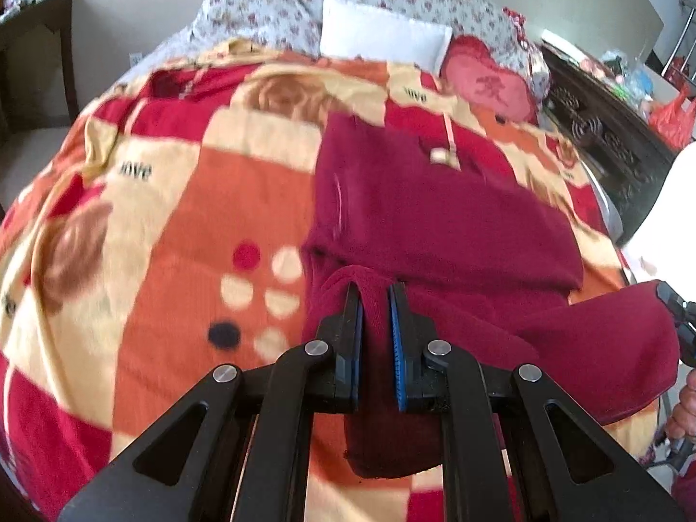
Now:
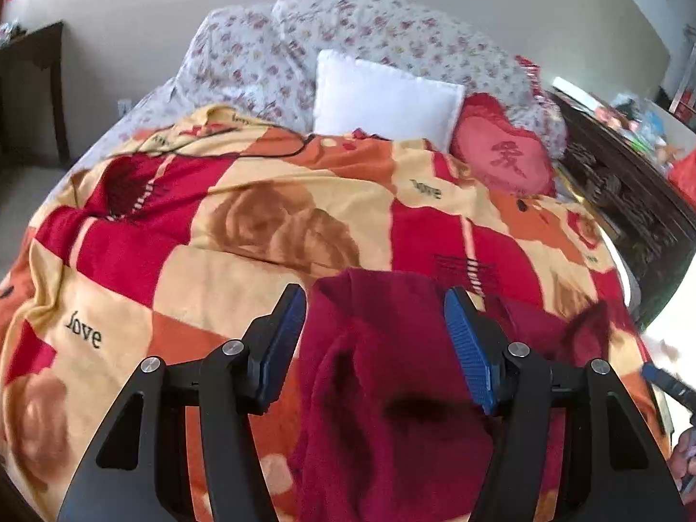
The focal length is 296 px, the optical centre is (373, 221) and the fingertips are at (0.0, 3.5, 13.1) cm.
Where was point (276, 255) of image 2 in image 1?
[297, 118]
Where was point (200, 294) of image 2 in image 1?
[242, 130]
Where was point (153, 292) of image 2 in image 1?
[203, 133]
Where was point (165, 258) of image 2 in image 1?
[213, 114]
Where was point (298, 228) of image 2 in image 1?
[314, 103]
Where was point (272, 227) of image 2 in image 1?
[294, 102]
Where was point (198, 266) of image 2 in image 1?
[240, 115]
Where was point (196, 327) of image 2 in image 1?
[237, 152]
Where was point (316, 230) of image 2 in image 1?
[327, 107]
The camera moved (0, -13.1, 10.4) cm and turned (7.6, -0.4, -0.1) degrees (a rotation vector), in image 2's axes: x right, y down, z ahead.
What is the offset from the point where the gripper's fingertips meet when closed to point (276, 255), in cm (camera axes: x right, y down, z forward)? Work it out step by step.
In image 1: (297, 118)
Lens distortion: too large to triangulate
Estimated depth ≈ 31.3 cm
Right of the camera ≈ -10.7 cm
Down from the camera ≈ 3.7 cm
From the fingertips = (right, down, depth) − fingertips = (-10.7, 3.7, 31.3) − (0.0, 3.5, 13.1) = (-10.7, 0.2, 18.2) cm
Between the fingers? no
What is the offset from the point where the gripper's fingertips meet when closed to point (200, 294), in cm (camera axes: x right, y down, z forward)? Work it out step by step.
In image 1: (242, 130)
Lens distortion: too large to triangulate
Estimated depth ≈ 22.5 cm
Right of the camera ≈ -15.4 cm
Down from the camera ≈ 6.5 cm
From the fingertips = (right, down, depth) − fingertips = (-15.4, 6.5, 22.5) − (0.0, 3.5, 13.1) = (-15.4, 3.0, 9.4) cm
Between the fingers? no
